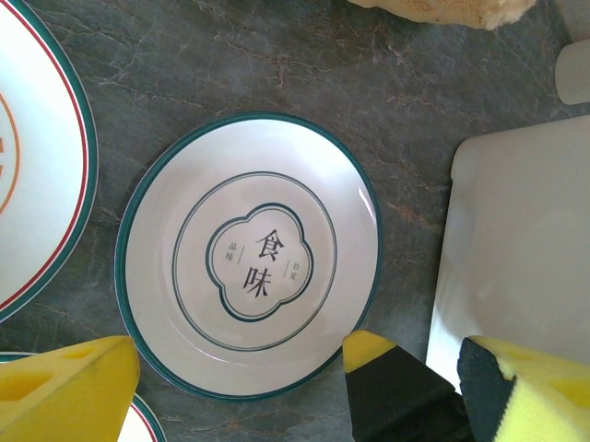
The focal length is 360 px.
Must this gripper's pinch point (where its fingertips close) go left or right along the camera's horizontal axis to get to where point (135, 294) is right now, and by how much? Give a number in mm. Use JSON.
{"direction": "left", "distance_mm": 82}

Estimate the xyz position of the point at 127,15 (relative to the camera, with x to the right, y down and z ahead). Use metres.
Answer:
(-0.086, -0.109, 0.190)

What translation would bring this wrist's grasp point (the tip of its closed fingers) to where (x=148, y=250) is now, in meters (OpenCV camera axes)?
(-0.077, -0.019, 0.101)

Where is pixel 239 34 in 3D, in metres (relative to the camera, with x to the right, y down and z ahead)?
(-0.031, -0.115, 0.221)

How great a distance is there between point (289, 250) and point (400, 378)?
0.335ft

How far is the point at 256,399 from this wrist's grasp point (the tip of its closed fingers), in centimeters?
15.7

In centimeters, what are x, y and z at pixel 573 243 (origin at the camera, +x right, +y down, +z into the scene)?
(18.8, 1.4, 23.8)

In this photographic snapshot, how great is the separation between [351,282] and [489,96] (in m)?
0.237

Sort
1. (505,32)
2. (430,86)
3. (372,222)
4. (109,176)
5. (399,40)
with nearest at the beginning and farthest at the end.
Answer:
(109,176) → (372,222) → (399,40) → (430,86) → (505,32)

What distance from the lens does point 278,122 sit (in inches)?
8.66

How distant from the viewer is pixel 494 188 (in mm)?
290

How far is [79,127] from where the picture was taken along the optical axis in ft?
0.554

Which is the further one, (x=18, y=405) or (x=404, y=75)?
(x=404, y=75)

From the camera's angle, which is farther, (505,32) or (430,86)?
(505,32)

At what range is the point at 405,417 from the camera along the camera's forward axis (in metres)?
0.187

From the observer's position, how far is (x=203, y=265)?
0.216 meters

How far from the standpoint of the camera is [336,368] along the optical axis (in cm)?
28.4

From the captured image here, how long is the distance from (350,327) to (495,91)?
0.897ft

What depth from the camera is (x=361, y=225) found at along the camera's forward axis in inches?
10.42

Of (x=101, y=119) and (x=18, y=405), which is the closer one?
(x=18, y=405)

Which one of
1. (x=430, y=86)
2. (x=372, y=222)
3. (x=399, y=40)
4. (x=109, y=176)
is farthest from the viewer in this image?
(x=430, y=86)

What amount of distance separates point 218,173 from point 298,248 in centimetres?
7.5

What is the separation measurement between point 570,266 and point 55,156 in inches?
12.23

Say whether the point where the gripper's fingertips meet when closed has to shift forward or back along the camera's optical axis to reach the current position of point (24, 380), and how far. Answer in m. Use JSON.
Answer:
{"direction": "back", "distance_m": 0.021}

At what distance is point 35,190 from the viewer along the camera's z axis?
16.9cm

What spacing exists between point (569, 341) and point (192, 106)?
0.283 meters

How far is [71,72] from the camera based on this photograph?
0.537 ft
